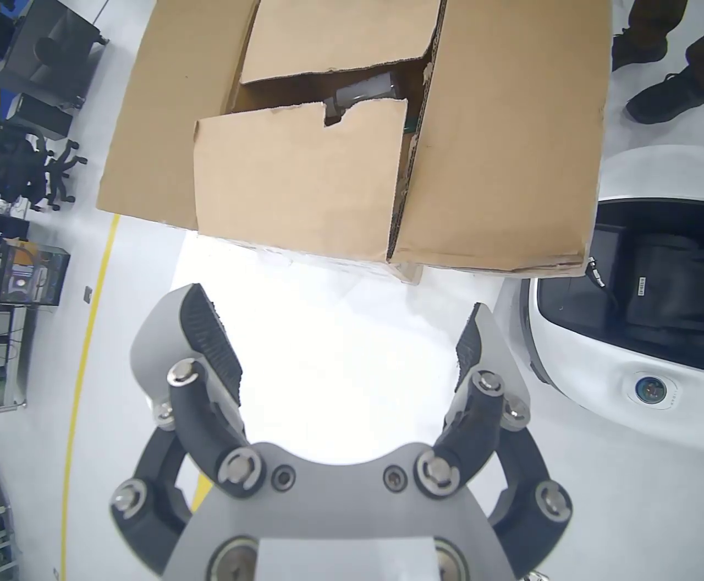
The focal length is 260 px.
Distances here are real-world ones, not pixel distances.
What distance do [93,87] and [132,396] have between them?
116.53 inches

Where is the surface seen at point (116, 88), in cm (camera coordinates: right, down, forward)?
(-195.7, -178.2, 206.9)

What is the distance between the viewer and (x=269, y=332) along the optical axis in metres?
0.452

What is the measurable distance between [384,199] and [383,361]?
235 millimetres

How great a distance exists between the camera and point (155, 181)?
0.294 metres

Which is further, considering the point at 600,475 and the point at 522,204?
the point at 600,475

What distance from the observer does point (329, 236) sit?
230 mm

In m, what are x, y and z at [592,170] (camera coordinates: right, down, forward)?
(0.121, -0.060, 0.118)

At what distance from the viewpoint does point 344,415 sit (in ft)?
1.263

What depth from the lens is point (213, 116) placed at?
0.979ft

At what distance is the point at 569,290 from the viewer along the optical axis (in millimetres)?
587

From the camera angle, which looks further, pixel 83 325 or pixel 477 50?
pixel 83 325

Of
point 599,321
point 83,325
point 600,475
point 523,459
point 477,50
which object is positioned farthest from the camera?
point 83,325

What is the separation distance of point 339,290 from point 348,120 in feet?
0.789

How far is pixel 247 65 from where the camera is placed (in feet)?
0.976

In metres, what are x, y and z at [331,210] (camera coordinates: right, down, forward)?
(-0.009, -0.072, 0.227)

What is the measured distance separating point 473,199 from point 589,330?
1.964 ft

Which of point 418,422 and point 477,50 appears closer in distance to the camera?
point 477,50

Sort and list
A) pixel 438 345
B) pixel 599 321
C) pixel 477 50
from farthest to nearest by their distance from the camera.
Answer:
1. pixel 599 321
2. pixel 438 345
3. pixel 477 50

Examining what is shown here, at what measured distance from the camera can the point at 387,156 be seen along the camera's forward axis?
19.6cm

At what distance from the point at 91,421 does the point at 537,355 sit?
2.736 metres

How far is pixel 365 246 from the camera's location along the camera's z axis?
0.706 feet

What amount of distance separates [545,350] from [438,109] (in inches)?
23.16
